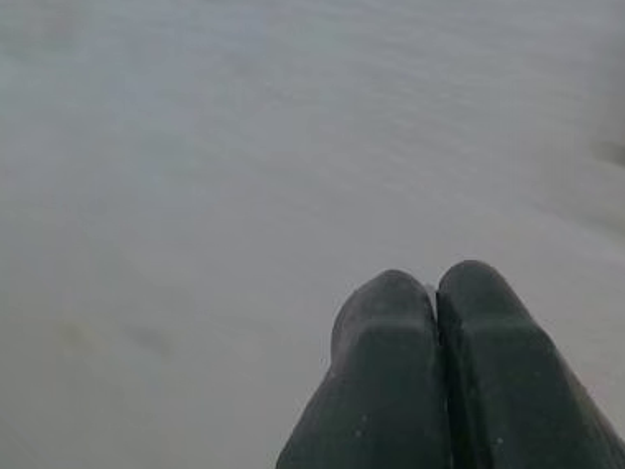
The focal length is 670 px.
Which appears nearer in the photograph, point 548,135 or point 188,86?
point 548,135

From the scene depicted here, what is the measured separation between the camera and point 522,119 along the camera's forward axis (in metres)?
0.188

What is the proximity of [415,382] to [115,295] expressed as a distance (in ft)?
0.951

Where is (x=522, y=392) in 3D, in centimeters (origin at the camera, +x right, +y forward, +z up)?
(2.1, 6.4, -1.6)

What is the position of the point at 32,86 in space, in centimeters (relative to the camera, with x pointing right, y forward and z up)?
(-12.1, 30.3, 6.4)

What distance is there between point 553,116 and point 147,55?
153 millimetres

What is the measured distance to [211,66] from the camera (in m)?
0.244

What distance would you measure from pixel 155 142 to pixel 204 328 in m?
0.087

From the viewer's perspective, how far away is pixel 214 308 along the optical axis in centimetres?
29.9

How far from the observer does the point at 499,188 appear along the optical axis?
0.661 ft

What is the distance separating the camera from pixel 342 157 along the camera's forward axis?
0.229 meters

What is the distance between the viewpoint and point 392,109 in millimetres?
211

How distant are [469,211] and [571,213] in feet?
0.106

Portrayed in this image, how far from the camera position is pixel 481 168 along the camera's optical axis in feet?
0.663

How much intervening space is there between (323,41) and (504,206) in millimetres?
77

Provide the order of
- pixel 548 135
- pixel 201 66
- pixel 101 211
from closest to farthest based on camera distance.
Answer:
pixel 548 135, pixel 201 66, pixel 101 211

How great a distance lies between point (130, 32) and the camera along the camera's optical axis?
0.849 ft

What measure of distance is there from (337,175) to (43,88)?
146 millimetres

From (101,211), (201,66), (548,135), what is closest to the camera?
(548,135)

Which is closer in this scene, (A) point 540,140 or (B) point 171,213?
(A) point 540,140

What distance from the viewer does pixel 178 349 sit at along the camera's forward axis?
12.88 inches

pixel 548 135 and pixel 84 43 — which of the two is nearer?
pixel 548 135

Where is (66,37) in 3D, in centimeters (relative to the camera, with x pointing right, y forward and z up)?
(-9.7, 27.9, 7.9)
